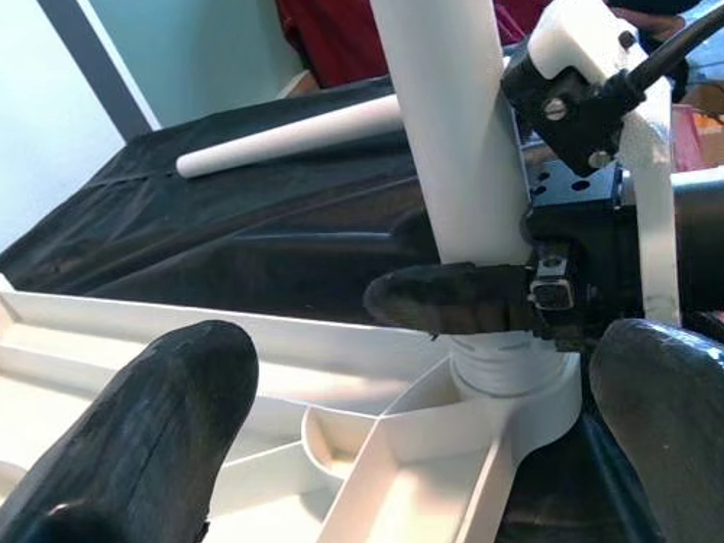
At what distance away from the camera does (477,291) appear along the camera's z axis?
0.633 ft

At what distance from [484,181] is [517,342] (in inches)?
2.46

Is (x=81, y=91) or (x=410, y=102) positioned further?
(x=81, y=91)

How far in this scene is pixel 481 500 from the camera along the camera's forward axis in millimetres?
210

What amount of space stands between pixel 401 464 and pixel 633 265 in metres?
0.121

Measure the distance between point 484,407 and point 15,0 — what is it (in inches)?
34.14

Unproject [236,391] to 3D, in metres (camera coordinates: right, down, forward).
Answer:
(-0.020, 0.019, 0.093)

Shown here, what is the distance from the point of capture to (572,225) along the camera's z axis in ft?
0.591

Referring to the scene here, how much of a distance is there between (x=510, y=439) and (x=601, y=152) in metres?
0.118

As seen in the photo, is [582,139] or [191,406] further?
[582,139]

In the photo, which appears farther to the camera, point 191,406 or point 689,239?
point 689,239

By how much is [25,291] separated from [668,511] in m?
0.461

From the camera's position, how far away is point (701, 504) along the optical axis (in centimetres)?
7.2

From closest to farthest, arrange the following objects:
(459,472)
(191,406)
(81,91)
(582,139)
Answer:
(191,406) < (582,139) < (459,472) < (81,91)

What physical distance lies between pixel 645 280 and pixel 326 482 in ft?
0.498

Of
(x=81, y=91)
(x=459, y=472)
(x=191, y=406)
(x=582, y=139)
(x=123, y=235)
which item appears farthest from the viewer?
(x=81, y=91)

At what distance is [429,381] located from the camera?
237 millimetres

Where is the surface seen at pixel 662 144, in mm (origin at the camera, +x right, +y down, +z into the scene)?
(81, -34, 156)

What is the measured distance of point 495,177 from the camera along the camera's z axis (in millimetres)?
185

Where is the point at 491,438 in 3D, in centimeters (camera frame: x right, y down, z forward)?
(5.1, 6.6, 22.8)

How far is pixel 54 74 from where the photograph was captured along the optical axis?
0.820 meters

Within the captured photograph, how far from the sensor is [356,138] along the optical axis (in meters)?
0.457

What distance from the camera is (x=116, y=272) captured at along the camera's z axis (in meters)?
0.451
